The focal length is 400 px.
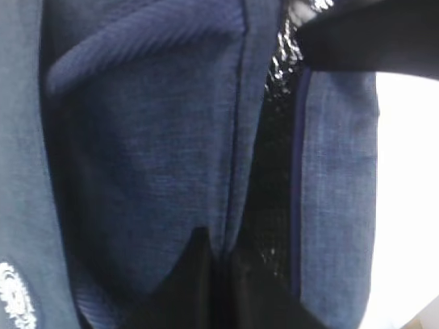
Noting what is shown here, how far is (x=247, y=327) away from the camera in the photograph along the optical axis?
71 millimetres

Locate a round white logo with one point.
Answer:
(16, 297)

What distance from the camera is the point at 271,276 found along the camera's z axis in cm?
9.0

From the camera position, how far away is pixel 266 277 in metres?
0.089

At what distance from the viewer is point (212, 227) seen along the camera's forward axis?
0.109 meters

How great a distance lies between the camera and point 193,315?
0.075m

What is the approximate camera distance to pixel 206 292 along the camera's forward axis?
0.279ft

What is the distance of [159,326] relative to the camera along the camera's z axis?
71 mm

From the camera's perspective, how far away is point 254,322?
72 millimetres
